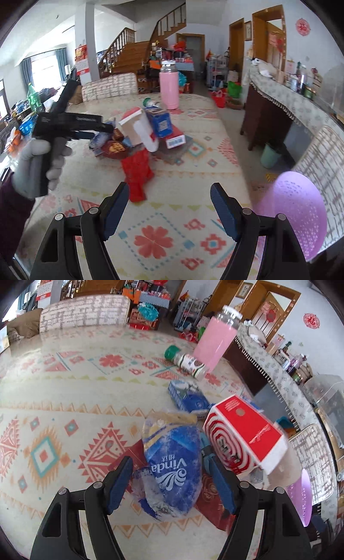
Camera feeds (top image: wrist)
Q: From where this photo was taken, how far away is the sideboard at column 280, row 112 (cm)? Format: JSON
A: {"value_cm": 100.5}
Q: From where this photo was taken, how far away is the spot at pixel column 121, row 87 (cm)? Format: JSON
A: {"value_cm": 72.8}
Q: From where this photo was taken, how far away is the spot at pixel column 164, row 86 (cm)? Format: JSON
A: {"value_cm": 43.4}
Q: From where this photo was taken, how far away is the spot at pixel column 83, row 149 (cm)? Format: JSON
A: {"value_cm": 32.0}
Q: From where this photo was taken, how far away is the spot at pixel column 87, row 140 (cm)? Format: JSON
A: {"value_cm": 35.8}
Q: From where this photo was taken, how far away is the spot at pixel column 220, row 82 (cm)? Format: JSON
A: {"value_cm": 324.1}
